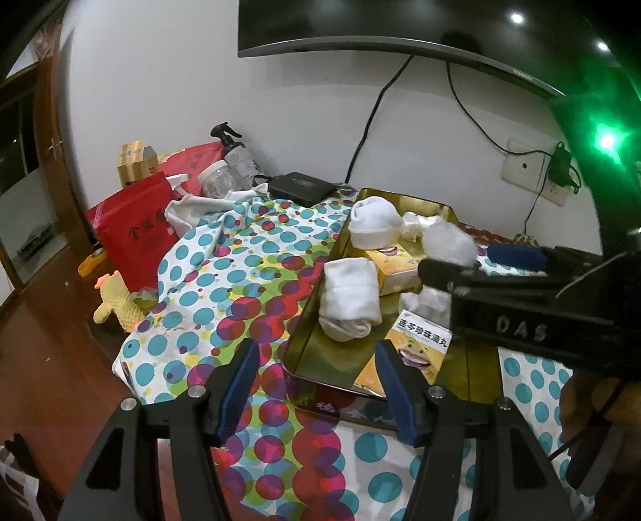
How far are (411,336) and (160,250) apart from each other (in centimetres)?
39.7

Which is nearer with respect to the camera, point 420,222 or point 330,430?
point 330,430

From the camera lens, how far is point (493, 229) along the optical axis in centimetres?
41.5

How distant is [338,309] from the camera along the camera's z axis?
0.191 metres

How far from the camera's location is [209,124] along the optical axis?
0.511m

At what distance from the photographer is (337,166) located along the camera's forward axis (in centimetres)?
48.5

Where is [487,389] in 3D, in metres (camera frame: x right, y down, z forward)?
(0.128, 0.084, 0.137)

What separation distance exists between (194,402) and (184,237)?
343 millimetres

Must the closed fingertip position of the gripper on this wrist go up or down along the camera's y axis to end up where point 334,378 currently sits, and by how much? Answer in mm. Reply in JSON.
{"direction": "down", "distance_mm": 49}

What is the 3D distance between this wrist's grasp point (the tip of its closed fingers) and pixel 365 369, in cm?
5.6

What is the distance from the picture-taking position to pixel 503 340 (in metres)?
0.077

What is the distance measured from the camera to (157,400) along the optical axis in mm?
162

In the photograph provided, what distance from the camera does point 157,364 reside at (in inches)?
7.45

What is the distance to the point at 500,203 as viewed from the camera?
0.379 metres

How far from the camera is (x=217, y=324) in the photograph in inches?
9.19

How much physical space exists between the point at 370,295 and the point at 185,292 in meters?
0.213

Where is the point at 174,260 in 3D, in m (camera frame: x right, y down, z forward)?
(-0.218, -0.025, 0.331)

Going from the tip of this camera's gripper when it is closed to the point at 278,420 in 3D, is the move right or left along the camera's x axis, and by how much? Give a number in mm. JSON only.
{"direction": "left", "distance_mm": 29}

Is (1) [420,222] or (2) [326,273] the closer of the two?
(2) [326,273]

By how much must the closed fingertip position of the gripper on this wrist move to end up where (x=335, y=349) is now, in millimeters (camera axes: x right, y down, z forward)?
(17, 29, 81)

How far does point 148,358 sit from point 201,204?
0.972 ft

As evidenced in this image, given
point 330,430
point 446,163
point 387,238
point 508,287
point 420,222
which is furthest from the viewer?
point 446,163

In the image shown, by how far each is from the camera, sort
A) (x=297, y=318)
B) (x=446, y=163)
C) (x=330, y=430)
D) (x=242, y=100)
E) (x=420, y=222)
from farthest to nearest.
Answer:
(x=242, y=100) > (x=446, y=163) > (x=420, y=222) > (x=297, y=318) > (x=330, y=430)

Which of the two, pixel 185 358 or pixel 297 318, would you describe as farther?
pixel 297 318

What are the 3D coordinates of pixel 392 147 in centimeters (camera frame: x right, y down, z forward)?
(14.7, -25.1, 41.6)

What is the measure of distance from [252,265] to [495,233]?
0.482 m

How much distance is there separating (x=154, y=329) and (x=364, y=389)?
218 millimetres
